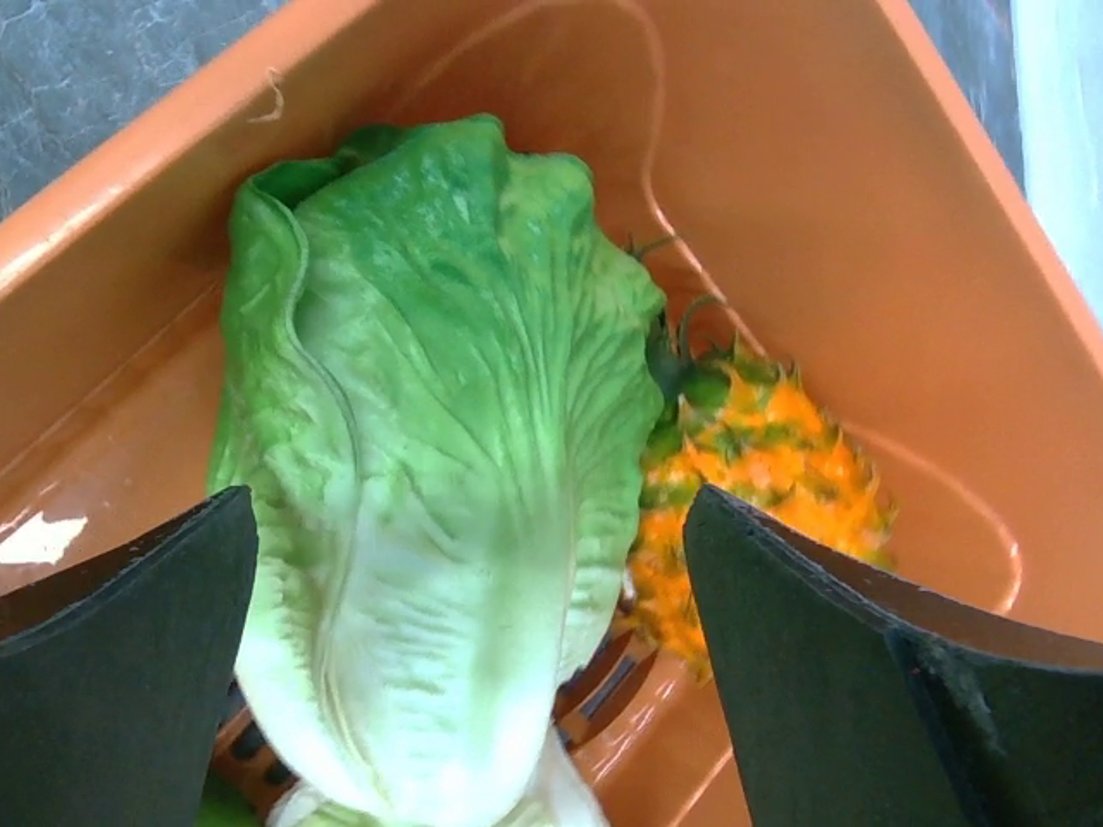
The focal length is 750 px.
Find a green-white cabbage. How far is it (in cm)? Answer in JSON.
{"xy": [440, 397], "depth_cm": 16.2}
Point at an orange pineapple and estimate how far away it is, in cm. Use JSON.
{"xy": [767, 457], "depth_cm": 21.8}
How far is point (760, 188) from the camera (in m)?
0.222
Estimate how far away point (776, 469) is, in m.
0.217
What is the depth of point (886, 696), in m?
0.076
